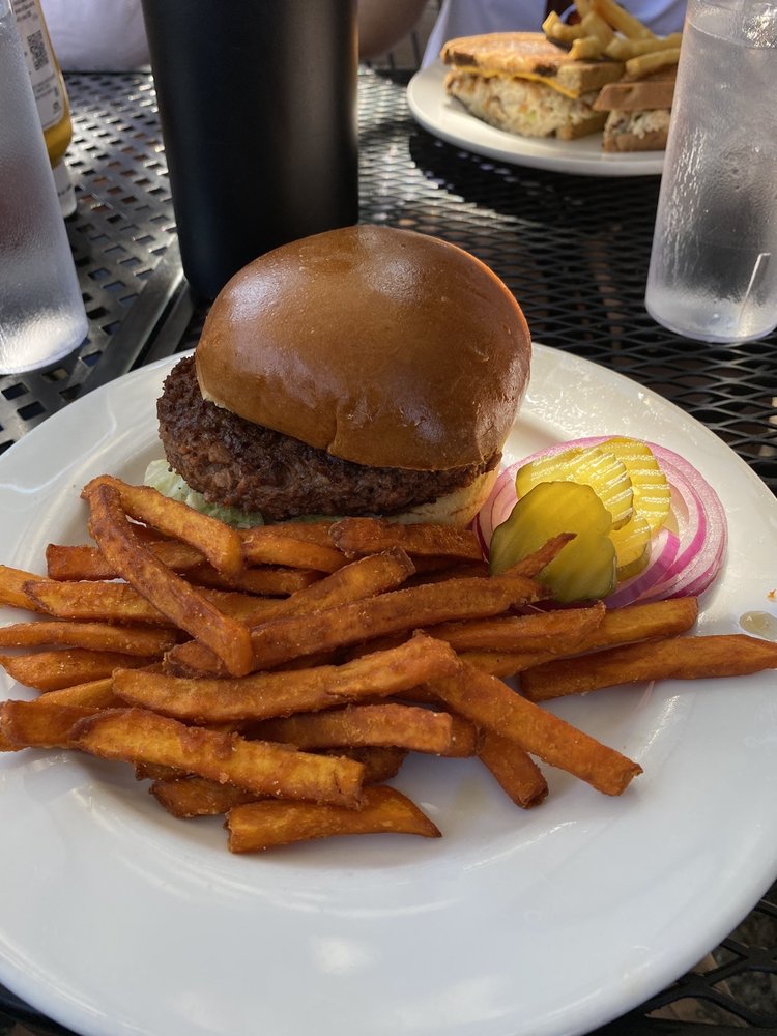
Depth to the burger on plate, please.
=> 0.439 meters
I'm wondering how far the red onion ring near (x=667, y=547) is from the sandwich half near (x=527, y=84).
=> 0.384 meters
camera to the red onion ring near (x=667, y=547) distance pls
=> 0.464 meters
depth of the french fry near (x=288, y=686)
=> 0.396 meters
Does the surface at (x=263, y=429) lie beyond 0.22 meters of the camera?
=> yes
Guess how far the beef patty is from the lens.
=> 0.460 meters
